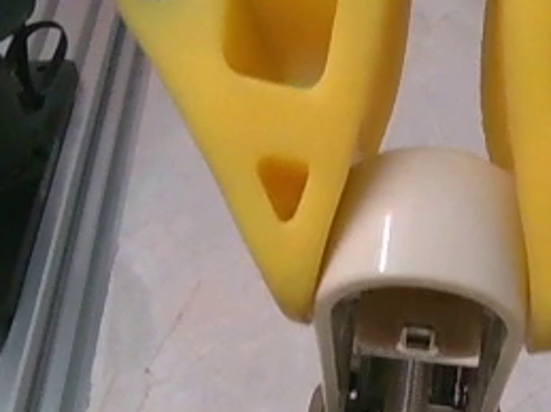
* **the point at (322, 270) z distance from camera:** 83 millimetres.
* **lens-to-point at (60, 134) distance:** 467 millimetres.
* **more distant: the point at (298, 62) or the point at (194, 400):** The point at (194, 400).
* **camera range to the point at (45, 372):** 356 millimetres.
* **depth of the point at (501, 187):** 81 millimetres.
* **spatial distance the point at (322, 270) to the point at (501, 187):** 20 millimetres.
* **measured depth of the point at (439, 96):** 468 millimetres.
